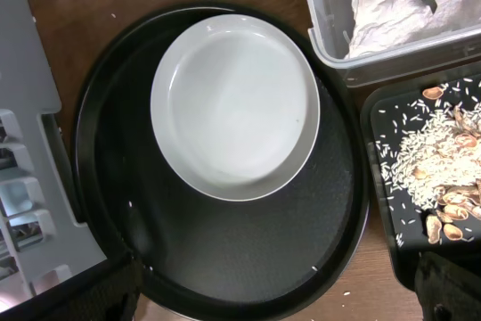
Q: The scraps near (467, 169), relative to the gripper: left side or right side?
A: right
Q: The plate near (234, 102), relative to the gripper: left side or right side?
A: left
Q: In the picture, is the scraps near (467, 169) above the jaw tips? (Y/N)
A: Y
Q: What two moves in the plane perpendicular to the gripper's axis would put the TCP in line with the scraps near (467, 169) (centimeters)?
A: 17.2 right; 4.5 down
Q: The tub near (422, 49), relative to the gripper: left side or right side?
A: right
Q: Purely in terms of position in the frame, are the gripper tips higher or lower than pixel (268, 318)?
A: higher
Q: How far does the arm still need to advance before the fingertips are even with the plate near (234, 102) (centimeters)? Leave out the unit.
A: 24.0
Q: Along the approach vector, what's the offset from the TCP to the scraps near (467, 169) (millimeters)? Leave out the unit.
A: 163
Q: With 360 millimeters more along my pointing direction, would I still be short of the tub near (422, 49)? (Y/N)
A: N
